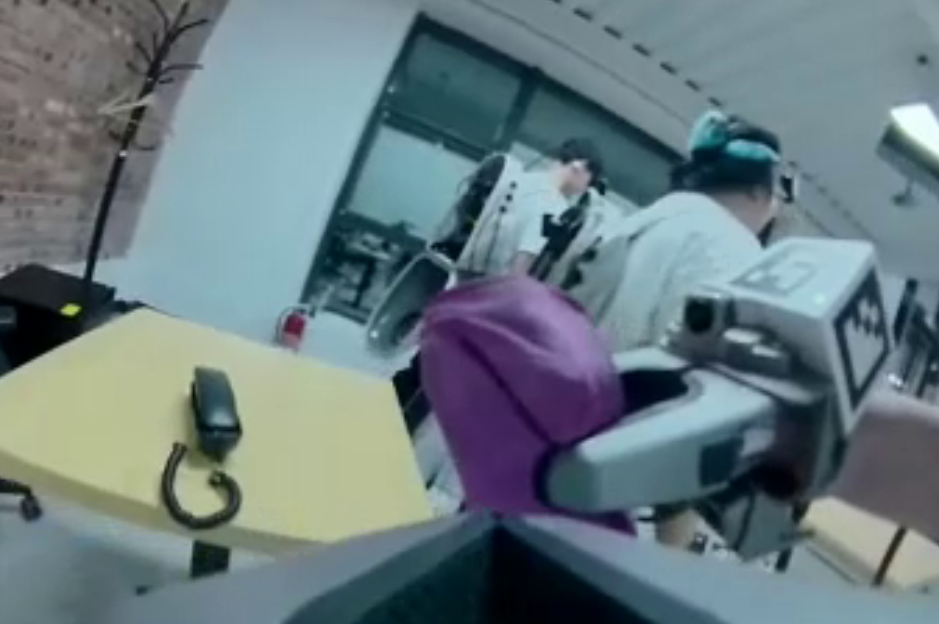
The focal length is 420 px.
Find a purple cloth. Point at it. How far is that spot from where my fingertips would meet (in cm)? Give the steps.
Where the fingertips would meet: pixel (515, 505), depth ≈ 11.0 cm
Purple cloth: pixel (516, 371), depth ≈ 14.5 cm
Ahead = object depth − fingertip depth = 14.5 − 11.0 = 3.5 cm
Right of the fingertips ≈ 0.3 cm
Down from the fingertips ≈ -3.3 cm
Total distance = √(ahead² + right² + down²) = √(3.5² + 0.3² + (-3.3)²) = 4.8 cm
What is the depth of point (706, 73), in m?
2.31
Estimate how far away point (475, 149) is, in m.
2.79
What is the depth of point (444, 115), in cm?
269.5
